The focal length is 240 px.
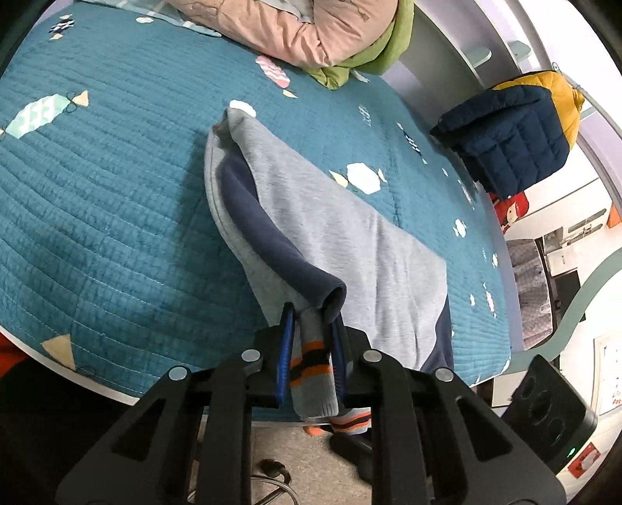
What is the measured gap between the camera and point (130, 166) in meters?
0.166

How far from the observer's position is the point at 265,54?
37.2 centimetres

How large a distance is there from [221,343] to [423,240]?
42.9 centimetres

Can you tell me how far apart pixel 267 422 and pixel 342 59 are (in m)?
0.607

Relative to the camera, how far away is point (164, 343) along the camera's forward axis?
0.147m

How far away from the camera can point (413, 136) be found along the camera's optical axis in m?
0.743

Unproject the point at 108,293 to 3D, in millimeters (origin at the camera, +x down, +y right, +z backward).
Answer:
(33, -154, -131)

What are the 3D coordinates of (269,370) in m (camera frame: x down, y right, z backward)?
(0.041, -0.014, -0.074)

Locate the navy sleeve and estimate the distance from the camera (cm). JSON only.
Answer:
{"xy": [264, 233], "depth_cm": 16.6}

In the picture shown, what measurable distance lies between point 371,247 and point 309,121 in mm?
243

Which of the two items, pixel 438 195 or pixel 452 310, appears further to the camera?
pixel 438 195

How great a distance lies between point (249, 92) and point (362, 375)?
0.387 metres

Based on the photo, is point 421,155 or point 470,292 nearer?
point 470,292

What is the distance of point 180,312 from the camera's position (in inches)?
6.43

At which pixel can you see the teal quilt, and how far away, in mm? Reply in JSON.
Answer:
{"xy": [117, 218], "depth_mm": 149}

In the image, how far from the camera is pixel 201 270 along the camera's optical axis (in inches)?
7.33

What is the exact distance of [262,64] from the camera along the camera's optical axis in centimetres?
35.3

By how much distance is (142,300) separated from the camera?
14.7 centimetres

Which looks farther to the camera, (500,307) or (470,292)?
(500,307)
